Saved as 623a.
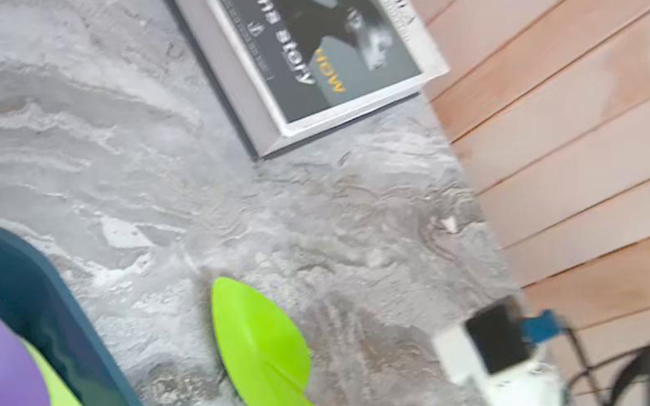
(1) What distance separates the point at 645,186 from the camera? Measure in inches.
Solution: 23.5
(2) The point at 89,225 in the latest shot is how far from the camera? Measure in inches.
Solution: 13.7
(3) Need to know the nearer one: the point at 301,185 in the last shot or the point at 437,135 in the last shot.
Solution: point at 301,185 in the last shot
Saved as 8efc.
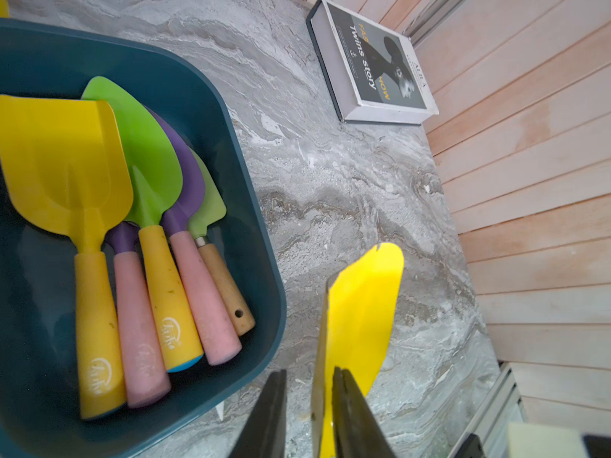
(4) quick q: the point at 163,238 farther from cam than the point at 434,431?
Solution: Nope
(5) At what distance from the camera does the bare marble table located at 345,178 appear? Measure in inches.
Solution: 15.1
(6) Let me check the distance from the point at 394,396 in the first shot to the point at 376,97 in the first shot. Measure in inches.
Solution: 9.8
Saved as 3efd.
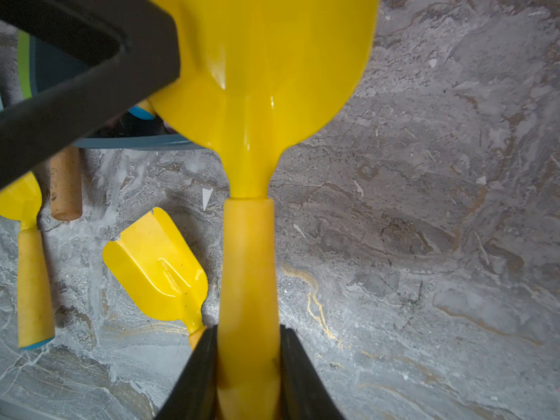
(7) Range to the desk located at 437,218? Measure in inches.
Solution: 7.5
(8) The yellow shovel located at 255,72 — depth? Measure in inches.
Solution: 2.9
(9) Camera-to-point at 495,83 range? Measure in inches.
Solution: 7.3
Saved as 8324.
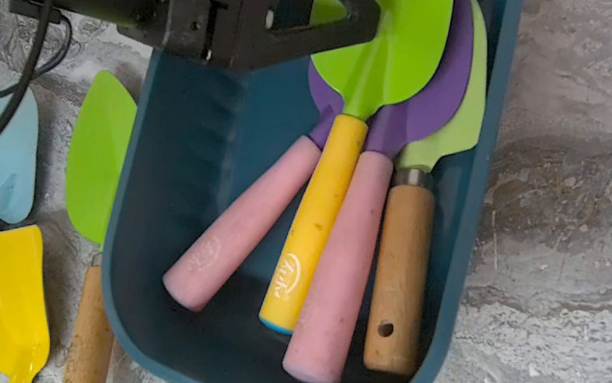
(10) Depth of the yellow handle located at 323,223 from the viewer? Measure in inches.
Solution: 9.6
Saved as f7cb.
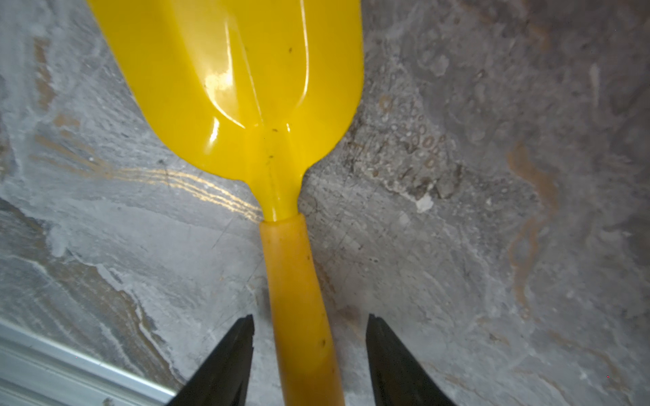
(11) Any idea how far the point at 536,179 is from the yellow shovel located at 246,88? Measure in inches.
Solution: 4.4
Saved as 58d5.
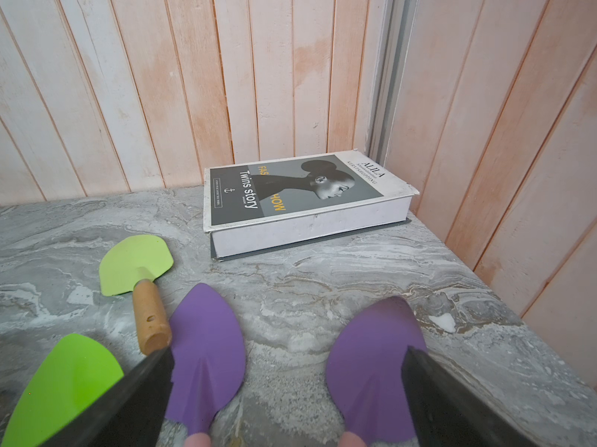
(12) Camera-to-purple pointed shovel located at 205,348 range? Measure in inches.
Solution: 8.2
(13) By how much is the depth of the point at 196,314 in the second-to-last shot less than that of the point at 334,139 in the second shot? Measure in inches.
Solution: 11.0
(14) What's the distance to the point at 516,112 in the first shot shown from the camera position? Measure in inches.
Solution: 26.1
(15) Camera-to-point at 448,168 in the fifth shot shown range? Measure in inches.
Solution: 3.4
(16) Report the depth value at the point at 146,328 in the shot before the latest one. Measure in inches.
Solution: 4.5
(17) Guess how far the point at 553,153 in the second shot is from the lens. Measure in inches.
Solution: 18.3
